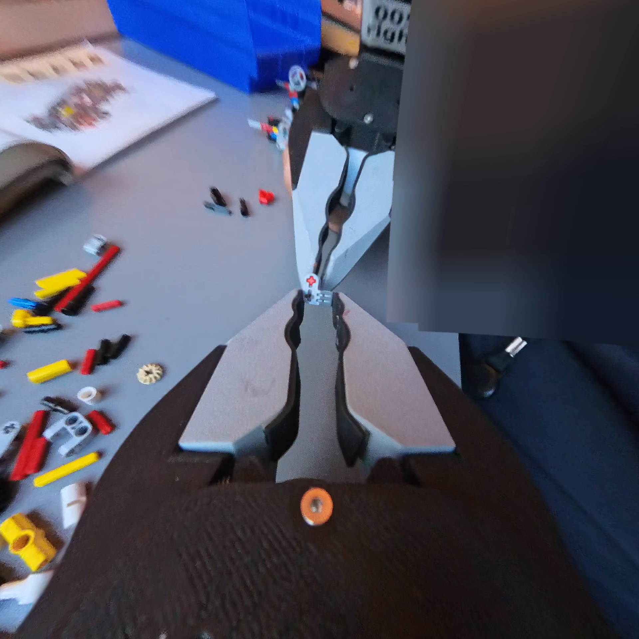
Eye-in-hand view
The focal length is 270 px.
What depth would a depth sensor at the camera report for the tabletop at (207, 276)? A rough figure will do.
0.21m

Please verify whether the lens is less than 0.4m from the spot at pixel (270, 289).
yes

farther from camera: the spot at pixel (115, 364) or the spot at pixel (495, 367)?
the spot at pixel (495, 367)

